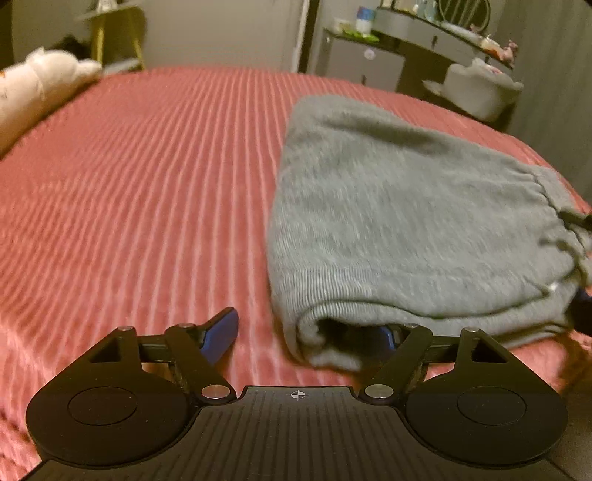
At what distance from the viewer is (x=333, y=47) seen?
113.0cm

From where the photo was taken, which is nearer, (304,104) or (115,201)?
(115,201)

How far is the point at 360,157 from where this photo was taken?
0.233 meters

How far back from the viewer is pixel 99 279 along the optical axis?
0.526 feet

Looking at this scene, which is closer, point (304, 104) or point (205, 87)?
point (304, 104)

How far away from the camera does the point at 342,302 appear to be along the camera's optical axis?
0.121 metres

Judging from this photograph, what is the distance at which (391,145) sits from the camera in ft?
0.801

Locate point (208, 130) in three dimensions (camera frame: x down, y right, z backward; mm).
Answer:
(-141, -109, -300)

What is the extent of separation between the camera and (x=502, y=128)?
129.9 centimetres

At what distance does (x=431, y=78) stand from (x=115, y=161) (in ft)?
5.513

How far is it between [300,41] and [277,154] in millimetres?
1424

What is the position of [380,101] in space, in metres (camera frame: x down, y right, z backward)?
(-0.283, 0.160, -0.467)

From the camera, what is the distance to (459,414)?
4.8cm

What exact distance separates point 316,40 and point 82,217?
164.1cm

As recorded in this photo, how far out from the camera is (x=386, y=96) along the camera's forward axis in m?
0.497

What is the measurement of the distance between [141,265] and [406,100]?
0.593m

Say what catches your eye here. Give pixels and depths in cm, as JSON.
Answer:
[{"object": "bed", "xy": [148, 185], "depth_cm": 22.5}]

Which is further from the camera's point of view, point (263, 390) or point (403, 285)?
point (403, 285)
